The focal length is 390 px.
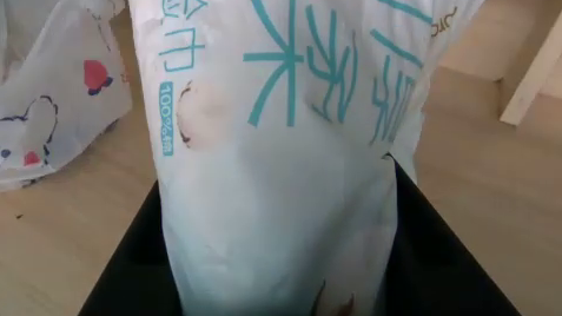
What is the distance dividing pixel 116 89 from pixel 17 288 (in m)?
0.171

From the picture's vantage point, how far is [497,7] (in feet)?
1.356

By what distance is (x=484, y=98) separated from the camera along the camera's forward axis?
0.417 metres

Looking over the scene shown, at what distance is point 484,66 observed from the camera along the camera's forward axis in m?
0.448

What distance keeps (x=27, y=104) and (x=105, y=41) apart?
0.306ft

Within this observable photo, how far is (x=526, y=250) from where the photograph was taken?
266 mm

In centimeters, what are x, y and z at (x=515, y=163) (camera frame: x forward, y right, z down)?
(33.6, 19.4, 0.5)

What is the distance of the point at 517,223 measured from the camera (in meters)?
0.284

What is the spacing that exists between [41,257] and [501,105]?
1.364ft

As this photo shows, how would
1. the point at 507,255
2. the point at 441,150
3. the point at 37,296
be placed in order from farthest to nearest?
1. the point at 441,150
2. the point at 507,255
3. the point at 37,296

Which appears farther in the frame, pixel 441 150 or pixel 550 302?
pixel 441 150

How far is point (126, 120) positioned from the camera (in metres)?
0.329

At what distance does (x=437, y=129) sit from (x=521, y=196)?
9.2 centimetres

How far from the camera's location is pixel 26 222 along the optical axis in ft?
0.761

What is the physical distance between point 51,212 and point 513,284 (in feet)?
0.967

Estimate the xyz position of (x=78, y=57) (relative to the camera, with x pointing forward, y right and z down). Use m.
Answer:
(0.266, -0.147, -0.073)

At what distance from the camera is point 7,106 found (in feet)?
0.728

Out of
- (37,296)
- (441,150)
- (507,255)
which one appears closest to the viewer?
(37,296)

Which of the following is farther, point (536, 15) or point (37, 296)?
point (536, 15)

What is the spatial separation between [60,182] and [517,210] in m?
0.332

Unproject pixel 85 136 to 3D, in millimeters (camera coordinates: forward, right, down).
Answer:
(277, -147, -16)

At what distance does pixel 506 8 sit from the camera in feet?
1.345
